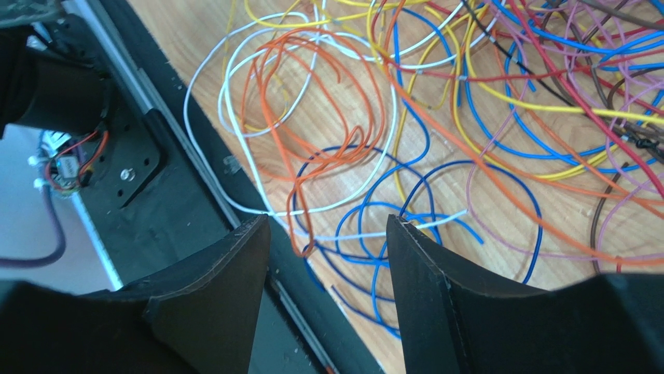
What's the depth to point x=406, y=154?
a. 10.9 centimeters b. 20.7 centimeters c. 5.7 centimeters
b. 20.7 centimeters

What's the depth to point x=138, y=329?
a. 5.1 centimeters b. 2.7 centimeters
a. 5.1 centimeters

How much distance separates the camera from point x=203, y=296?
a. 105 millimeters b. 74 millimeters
b. 74 millimeters

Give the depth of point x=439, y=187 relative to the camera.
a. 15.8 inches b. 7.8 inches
b. 7.8 inches

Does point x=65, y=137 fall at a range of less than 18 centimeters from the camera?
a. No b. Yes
a. No

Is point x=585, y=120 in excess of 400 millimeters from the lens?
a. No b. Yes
a. No

